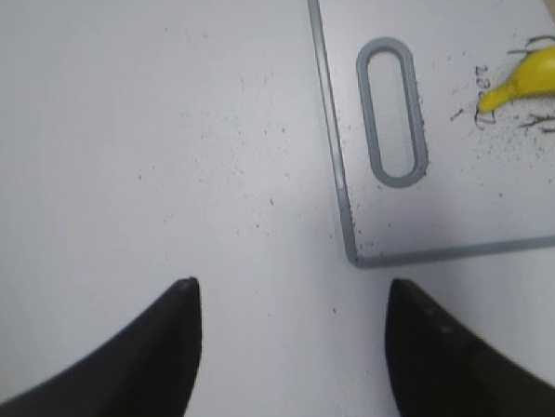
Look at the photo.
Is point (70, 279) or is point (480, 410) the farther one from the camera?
It's point (70, 279).
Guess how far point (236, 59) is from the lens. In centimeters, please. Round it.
35 cm, roughly.
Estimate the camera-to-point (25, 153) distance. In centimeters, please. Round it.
Roughly 38 cm.
